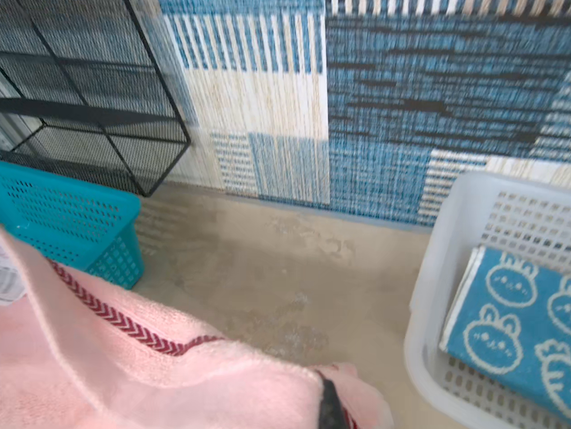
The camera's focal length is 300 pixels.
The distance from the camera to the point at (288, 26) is 0.366 meters.
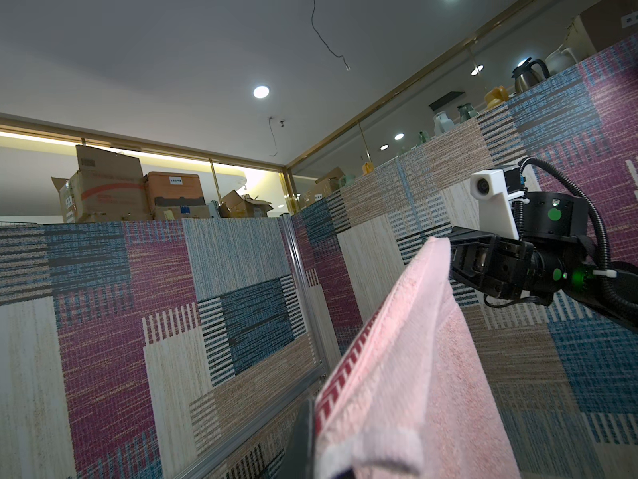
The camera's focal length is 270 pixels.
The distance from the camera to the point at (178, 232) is 0.728 meters.
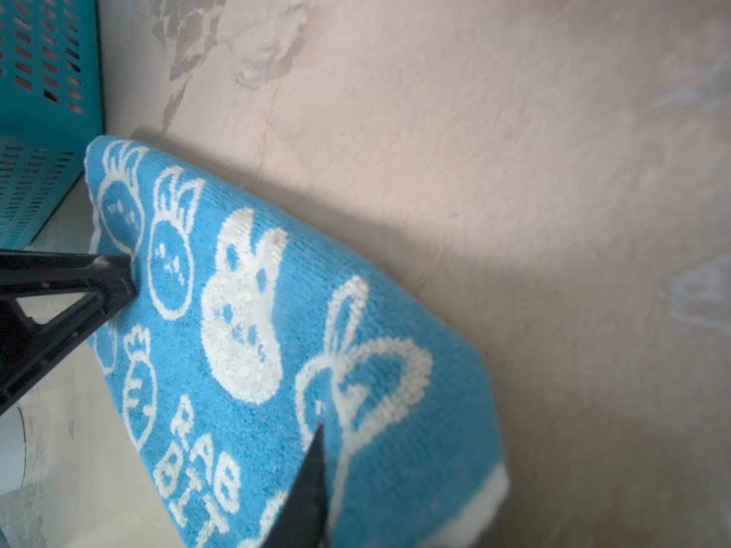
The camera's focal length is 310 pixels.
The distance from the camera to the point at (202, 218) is 0.120 meters.
